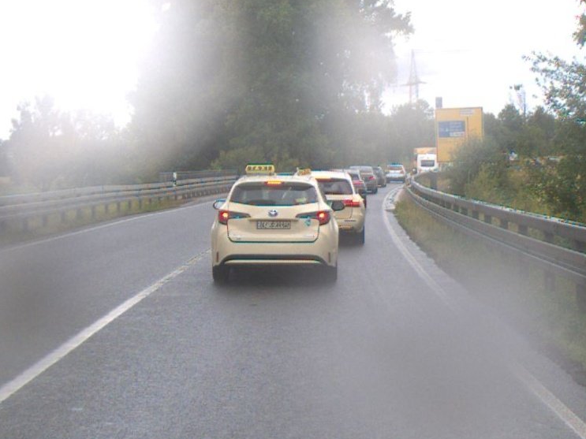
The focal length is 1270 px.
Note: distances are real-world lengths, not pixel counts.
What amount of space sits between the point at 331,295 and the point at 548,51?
10977 millimetres

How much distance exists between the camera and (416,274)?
19064mm

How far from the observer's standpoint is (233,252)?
1696cm

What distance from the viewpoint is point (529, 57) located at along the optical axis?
25260 millimetres

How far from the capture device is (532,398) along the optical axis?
28.7 feet

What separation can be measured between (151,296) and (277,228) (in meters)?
2.10

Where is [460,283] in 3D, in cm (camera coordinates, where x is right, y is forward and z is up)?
(234, 1776, -85)

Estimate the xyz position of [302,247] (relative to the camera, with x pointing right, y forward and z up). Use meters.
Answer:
(0.12, 16.96, -0.34)

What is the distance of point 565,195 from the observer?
957 inches

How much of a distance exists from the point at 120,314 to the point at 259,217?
362cm

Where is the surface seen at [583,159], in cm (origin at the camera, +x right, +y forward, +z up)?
(542, 2360, 106)

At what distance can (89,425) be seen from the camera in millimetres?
7807

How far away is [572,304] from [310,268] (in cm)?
439

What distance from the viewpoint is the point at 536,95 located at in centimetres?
2522

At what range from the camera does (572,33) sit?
2981 centimetres

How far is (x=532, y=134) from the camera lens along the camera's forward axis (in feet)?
84.0
